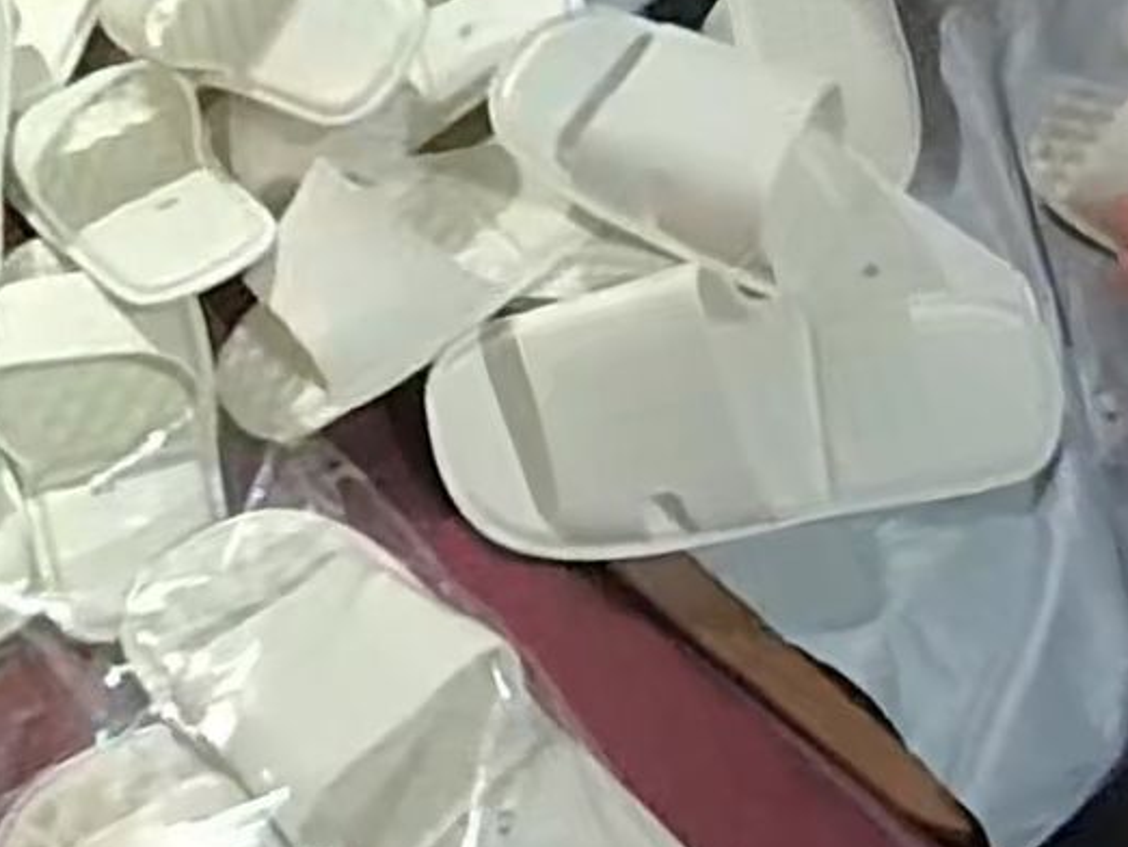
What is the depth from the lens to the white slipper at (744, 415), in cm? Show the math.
Edge pixels: (433, 455), (1052, 340)
Physical span across the line of sight ~ 28.2 cm
Span in the image = sqrt((1052 - 433)**2 + (455 - 340)**2) = 630 px
Focal length ~ 1530 px
Depth = focal length * physical span / span in the image = 1530 * 28.2 / 630 = 68.5 cm
